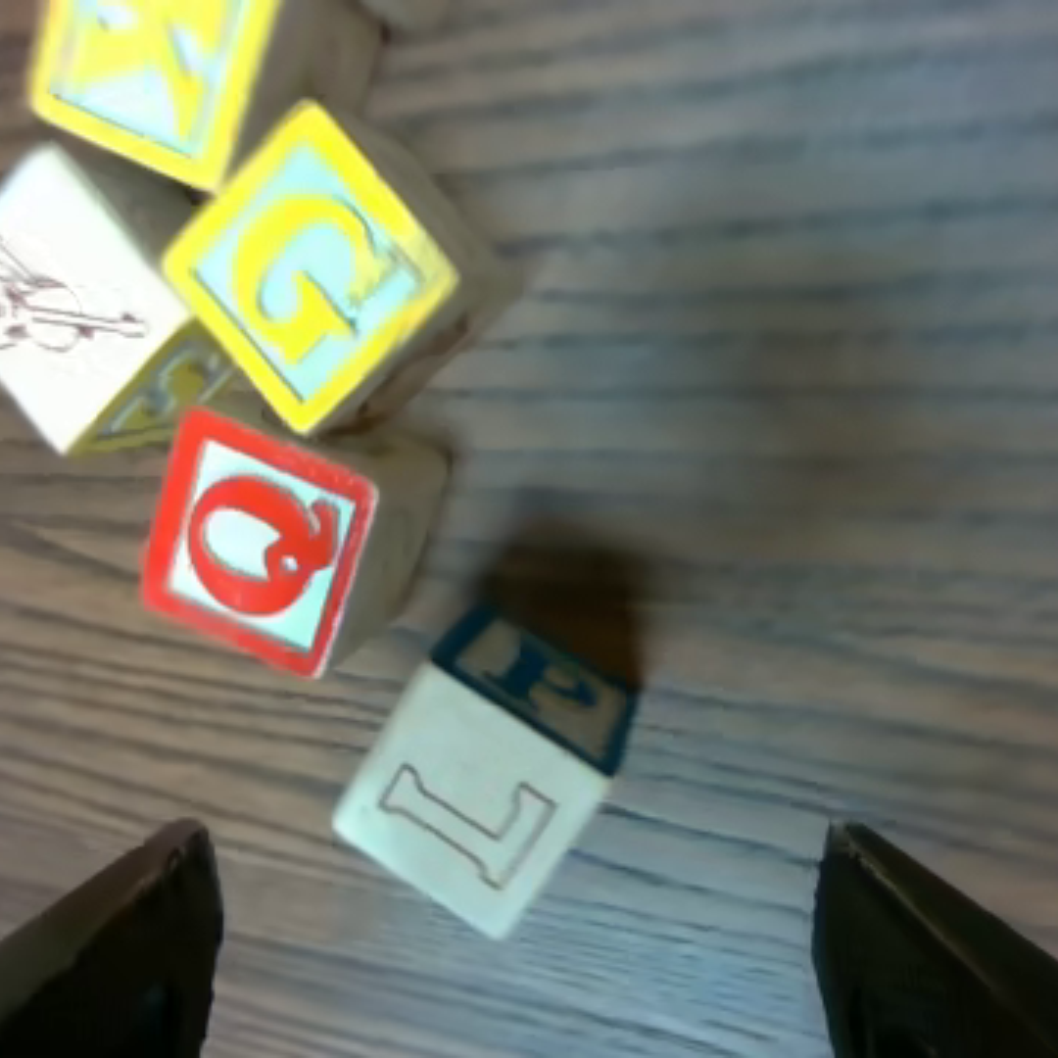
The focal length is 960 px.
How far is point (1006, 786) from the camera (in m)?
0.14
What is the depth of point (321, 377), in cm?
12.1
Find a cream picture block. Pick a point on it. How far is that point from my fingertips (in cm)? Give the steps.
Where the fingertips would meet: pixel (509, 874), depth ~ 9.5 cm
Cream picture block: pixel (66, 260), depth ~ 12.7 cm
Ahead = object depth - fingertip depth = 12.7 - 9.5 = 3.2 cm
Right of the fingertips ~ -5.9 cm
Down from the fingertips ~ -7.0 cm
Total distance = sqrt(ahead**2 + right**2 + down**2) = sqrt(3.2**2 + (-5.9)**2 + (-7.0)**2) = 9.7 cm
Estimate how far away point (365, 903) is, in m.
0.17
